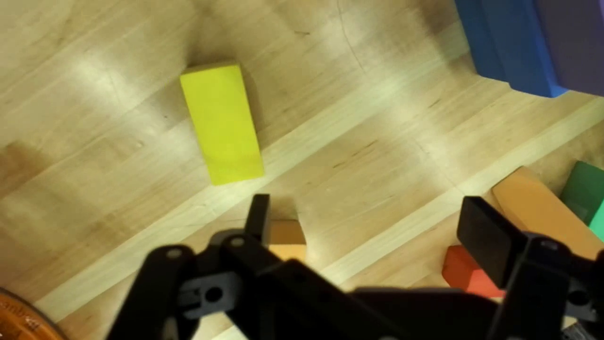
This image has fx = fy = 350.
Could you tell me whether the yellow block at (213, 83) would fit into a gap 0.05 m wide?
Yes
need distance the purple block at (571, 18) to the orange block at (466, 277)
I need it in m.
0.228
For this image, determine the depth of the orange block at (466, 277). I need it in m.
0.317
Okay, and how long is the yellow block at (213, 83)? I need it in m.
0.076
